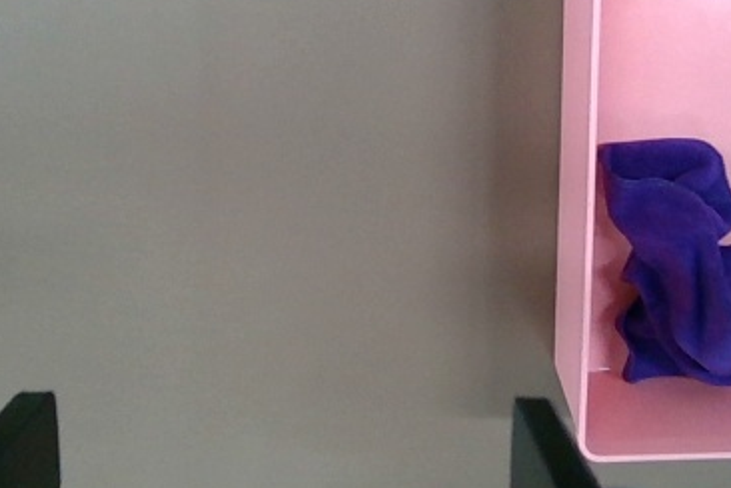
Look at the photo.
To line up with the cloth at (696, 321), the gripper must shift right.
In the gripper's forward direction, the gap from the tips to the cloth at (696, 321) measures 33.5 centimeters.
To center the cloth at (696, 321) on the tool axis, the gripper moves 24.8 centimeters right and 10.5 centimeters down.
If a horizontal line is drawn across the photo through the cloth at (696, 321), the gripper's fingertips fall below it.
